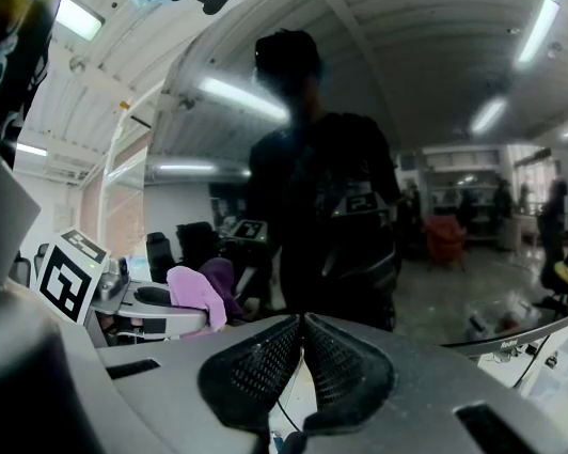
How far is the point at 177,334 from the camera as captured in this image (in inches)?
5.59

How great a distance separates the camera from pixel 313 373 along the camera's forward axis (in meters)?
0.080

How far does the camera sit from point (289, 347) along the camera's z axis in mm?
82

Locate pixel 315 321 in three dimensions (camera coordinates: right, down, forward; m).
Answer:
(0.018, 0.058, 0.089)

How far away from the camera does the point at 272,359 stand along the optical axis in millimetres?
70

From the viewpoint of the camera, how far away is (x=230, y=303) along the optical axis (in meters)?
0.192

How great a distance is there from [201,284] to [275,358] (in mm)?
146

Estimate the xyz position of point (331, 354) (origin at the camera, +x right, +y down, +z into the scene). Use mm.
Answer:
(24, 67, 69)

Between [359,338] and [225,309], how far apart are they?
177mm

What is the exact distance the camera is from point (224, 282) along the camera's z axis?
0.680ft

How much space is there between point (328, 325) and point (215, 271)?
6.86 inches

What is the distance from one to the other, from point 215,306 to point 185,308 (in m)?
0.036

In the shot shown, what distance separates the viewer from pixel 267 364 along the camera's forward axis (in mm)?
67

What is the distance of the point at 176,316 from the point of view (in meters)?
0.144

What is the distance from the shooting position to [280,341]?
7.7 cm

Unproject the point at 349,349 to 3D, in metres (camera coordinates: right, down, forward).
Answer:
(0.029, 0.057, 0.059)
